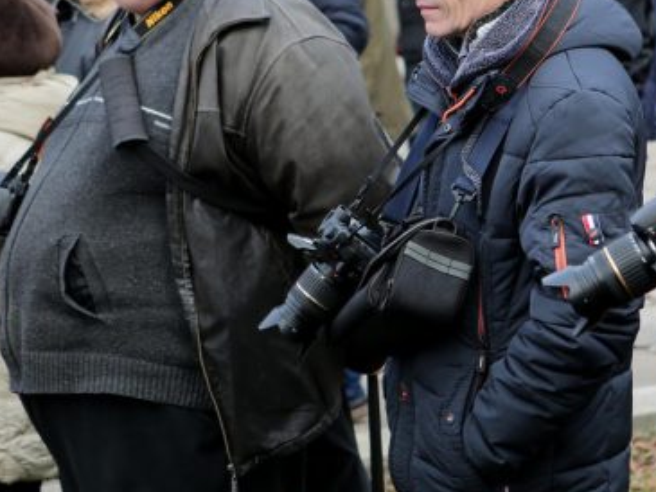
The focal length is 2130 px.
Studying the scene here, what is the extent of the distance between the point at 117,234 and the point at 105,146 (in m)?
0.18

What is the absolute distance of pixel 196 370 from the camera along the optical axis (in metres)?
4.22

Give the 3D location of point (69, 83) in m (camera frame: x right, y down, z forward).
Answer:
(-0.65, -0.41, 5.38)

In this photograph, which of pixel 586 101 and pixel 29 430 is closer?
pixel 586 101

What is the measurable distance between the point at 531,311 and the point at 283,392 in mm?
706

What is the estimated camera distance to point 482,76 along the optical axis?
12.9 feet

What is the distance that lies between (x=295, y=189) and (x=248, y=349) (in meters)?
0.33

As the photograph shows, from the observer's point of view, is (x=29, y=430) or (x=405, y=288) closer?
(x=405, y=288)

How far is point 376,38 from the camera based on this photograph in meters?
8.91

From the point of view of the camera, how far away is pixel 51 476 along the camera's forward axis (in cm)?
524

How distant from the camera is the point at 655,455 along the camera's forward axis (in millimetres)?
7444

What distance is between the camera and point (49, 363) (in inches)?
168

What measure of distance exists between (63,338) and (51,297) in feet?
0.28

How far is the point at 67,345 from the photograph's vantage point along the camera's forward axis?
13.9ft

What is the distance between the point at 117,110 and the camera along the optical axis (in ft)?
13.9

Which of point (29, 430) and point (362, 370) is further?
point (29, 430)

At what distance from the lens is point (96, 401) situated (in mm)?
4261

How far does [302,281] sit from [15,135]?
1.54 metres

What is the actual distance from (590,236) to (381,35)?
5434 millimetres

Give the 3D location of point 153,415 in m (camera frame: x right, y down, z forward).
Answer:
(-0.35, 0.34, 4.24)

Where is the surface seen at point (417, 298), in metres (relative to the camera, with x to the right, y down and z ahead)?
(0.16, 0.09, 3.74)
